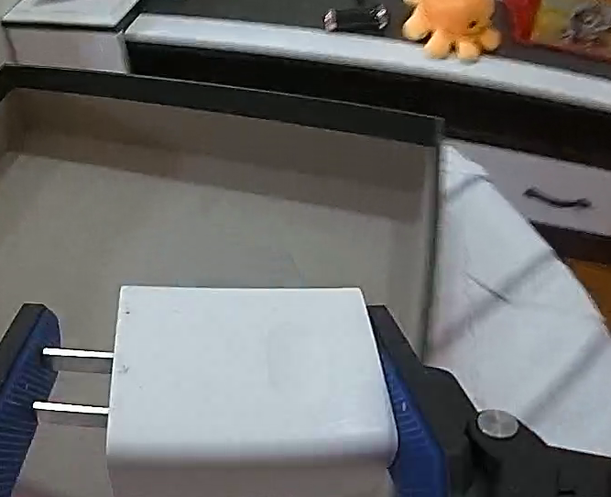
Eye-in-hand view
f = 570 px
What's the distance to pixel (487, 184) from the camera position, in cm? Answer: 34.5
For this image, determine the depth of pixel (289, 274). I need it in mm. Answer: 294
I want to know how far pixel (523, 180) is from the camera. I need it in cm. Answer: 111.3
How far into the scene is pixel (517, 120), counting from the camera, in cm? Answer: 103.7
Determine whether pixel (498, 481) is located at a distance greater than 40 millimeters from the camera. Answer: yes
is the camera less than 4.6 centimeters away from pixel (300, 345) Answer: no
